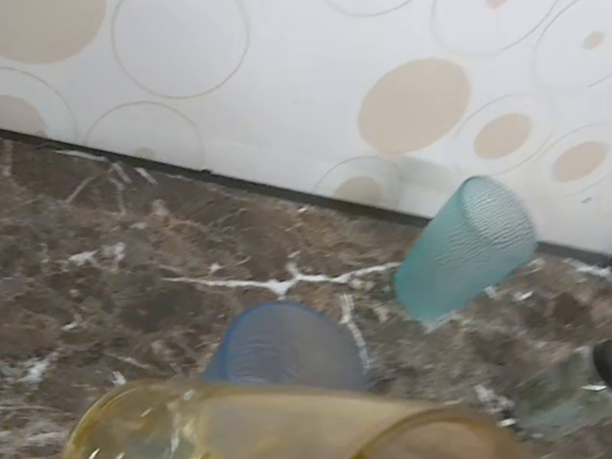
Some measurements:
[request] In this gripper camera view, is the teal tumbler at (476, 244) narrow enough to fit between fingers that open to 200 mm? (Y/N)
[reply] Y
[request] Holding the camera still, in which sideways direction must the teal tumbler be moved to be centred in the image?
[reply] left
